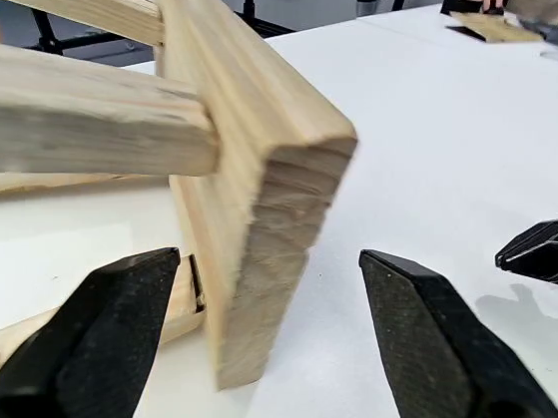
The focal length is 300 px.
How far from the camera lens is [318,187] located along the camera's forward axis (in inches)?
2.97

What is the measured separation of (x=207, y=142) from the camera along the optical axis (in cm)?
9.2

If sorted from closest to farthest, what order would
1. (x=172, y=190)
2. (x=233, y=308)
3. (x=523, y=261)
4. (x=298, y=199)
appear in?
(x=298, y=199) → (x=233, y=308) → (x=523, y=261) → (x=172, y=190)

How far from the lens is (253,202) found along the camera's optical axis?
2.87 inches

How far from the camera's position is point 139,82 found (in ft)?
0.301

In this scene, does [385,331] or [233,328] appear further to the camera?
[233,328]

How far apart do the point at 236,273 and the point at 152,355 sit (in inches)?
1.22

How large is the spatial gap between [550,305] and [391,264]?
0.710 feet

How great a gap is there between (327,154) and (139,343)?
2.51 inches

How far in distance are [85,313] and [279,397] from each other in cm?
12.7

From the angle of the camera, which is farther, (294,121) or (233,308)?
(233,308)

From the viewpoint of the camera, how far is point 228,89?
0.282ft

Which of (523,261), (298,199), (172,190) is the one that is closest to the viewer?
(298,199)

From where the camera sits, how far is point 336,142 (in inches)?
2.74

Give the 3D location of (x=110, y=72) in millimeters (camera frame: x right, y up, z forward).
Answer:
(-48, 39, 90)

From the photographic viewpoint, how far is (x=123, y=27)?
0.185m

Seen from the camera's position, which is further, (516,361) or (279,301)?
(279,301)

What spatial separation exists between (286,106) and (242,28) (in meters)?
0.056

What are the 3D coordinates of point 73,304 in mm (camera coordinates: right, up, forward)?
(-42, -19, 60)

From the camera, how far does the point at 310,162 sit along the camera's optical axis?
7.0cm

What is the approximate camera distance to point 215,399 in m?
0.148

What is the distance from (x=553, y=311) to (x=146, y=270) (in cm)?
26.9

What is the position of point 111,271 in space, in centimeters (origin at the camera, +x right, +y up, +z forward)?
(-3.9, -1.5, 7.0)
